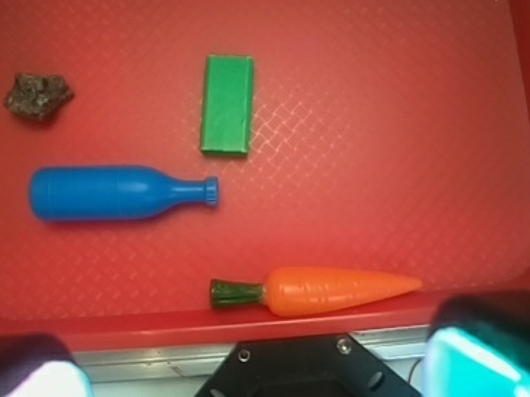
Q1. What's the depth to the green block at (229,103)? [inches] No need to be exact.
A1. 11

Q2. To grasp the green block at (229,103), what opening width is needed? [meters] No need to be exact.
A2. 0.03

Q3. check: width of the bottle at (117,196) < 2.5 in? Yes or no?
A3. Yes.

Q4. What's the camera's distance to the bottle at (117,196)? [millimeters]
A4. 265

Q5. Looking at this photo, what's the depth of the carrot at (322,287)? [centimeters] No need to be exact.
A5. 27

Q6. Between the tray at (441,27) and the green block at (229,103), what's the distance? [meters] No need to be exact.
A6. 0.15

